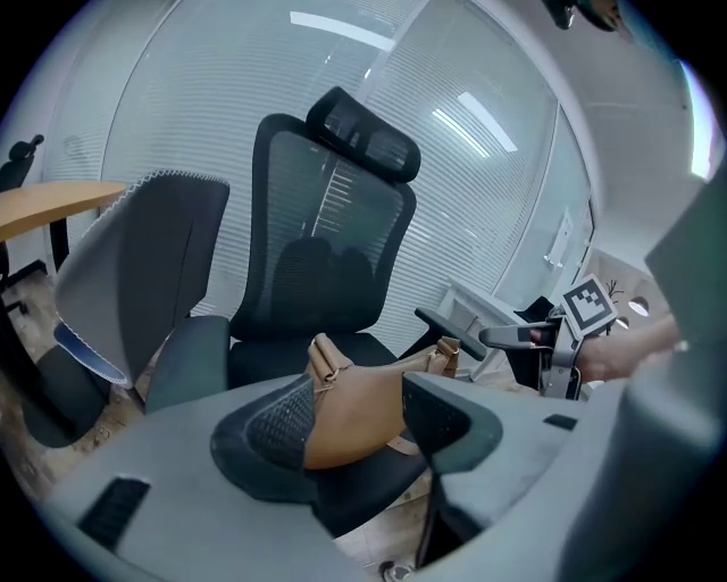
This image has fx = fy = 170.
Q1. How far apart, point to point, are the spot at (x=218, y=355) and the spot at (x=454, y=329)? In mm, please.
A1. Approximately 545mm

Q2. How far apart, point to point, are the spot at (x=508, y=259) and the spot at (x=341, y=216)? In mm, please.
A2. Approximately 1027mm

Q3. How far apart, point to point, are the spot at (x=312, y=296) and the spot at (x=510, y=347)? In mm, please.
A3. Approximately 431mm

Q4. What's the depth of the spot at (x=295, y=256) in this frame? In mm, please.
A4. Approximately 390mm

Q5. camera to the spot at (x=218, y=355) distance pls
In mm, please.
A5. Approximately 172mm

